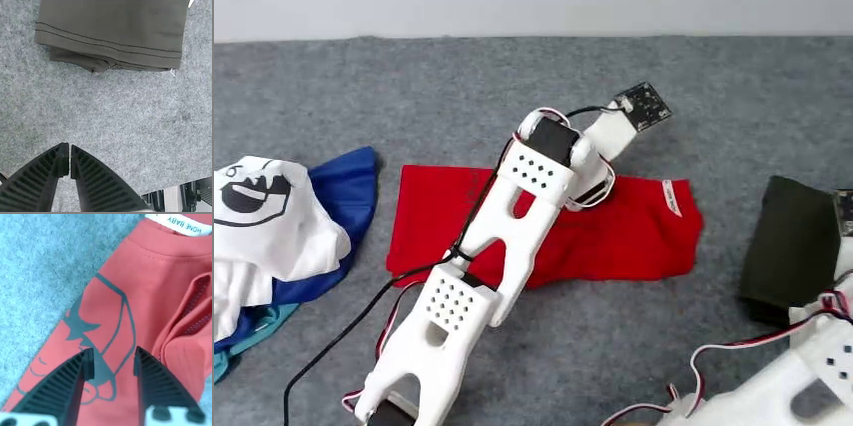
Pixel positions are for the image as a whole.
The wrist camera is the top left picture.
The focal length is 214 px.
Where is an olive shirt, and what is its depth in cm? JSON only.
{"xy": [117, 24], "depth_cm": 22.5}
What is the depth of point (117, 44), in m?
0.226
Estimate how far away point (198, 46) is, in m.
0.277
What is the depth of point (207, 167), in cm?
32.1
